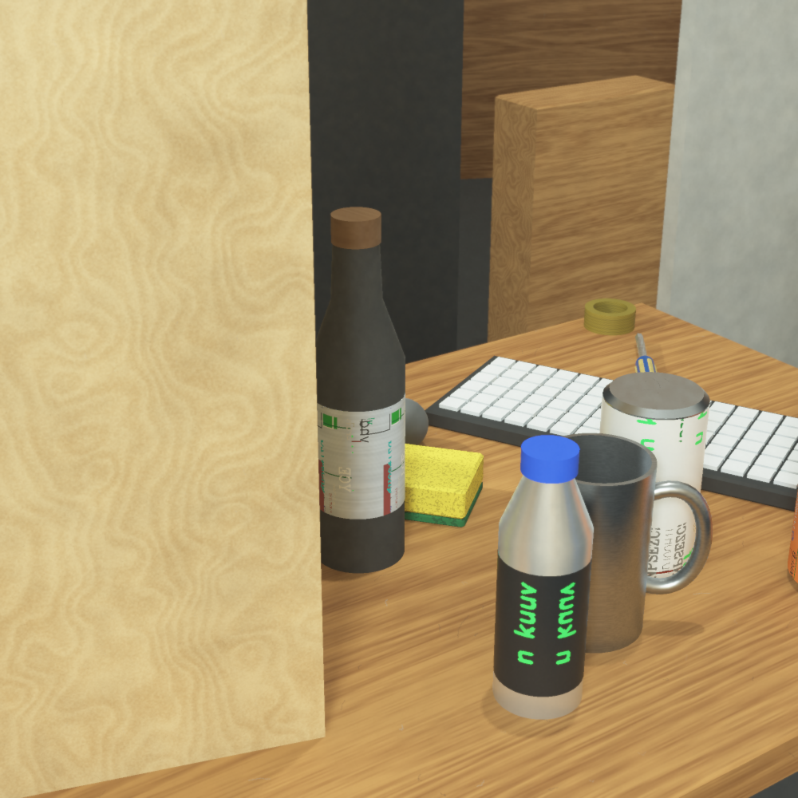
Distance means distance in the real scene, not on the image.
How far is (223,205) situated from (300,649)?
0.24m

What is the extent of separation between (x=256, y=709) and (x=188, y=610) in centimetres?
7.4

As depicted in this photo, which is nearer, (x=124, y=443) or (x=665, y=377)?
(x=124, y=443)

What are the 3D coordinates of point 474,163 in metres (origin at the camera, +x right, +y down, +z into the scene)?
(0.224, -0.700, 4.038)

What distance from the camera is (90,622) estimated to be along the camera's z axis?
656 millimetres

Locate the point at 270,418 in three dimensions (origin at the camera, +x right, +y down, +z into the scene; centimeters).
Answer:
(-6.1, 0.9, 64.3)

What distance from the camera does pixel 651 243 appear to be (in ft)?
7.99

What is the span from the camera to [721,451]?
1003mm

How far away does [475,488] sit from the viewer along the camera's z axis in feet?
3.13

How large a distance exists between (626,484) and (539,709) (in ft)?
0.43

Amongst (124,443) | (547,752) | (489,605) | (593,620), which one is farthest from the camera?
(489,605)

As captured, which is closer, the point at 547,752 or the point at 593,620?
the point at 547,752

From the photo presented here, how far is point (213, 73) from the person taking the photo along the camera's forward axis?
0.57 meters

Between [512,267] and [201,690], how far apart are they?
5.606 ft

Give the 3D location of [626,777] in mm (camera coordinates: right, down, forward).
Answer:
(117, 194, 699)

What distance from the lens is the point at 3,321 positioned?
0.58 meters

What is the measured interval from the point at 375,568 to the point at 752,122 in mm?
1622

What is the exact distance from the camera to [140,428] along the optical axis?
624 mm

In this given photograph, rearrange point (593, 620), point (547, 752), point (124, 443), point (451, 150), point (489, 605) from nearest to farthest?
point (124, 443), point (547, 752), point (593, 620), point (489, 605), point (451, 150)

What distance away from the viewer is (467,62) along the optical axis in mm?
3911

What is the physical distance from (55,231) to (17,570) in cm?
16.5

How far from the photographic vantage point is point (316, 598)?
2.267 ft

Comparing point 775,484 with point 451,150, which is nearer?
point 775,484
